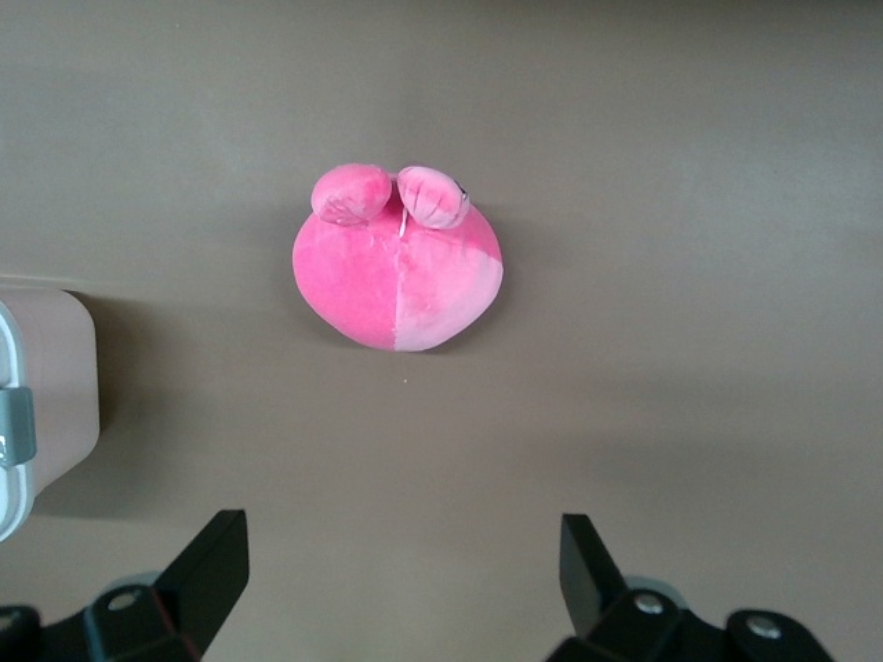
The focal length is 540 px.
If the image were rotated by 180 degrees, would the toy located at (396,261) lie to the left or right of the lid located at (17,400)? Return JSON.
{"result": "left"}

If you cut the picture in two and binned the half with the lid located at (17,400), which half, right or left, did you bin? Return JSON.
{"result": "left"}

